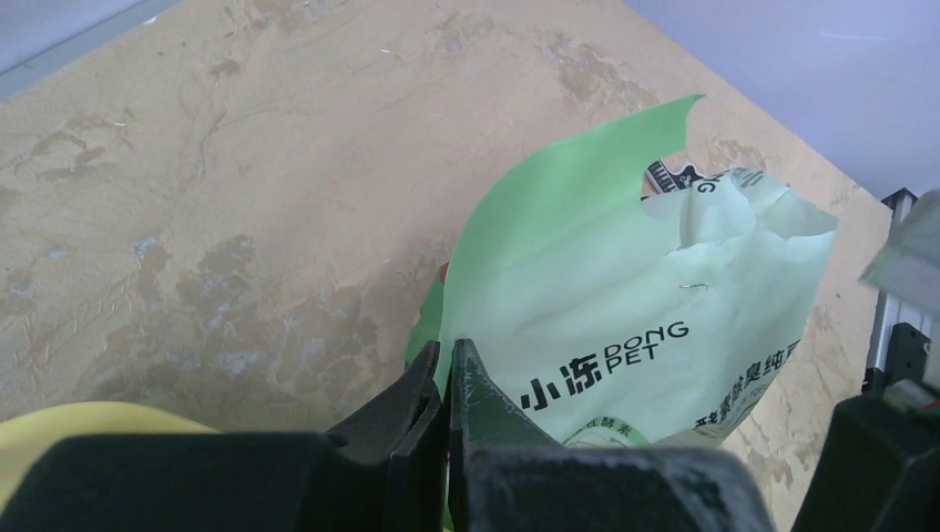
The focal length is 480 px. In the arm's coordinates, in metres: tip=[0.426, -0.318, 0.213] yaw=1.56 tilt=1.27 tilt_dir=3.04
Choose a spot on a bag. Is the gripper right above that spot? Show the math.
Bag: pixel (627, 304)
Going straight down, the gripper lands at: (387, 425)
Error right in the picture ≈ 0.059 m
Error up in the picture ≈ 0.019 m
Picture right, in the arm's axes = (cos(yaw), sin(yaw)) = (cos(1.56), sin(1.56)) = (0.011, 1.000)
Picture up, in the arm's axes = (-sin(yaw), cos(yaw)) = (-1.000, 0.011)
Move = error right × picture right + error up × picture up = 0.059 × (0.011, 1.000) + 0.019 × (-1.000, 0.011) = (-0.018, 0.059) m
Target = tip + move = (0.426, -0.318) + (-0.018, 0.059) = (0.408, -0.259) m
Length of the move = √((-0.018)² + 0.059²) = 0.062 m
Lined up (within 0.02 m)? 0.062 ≥ 0.02, so no
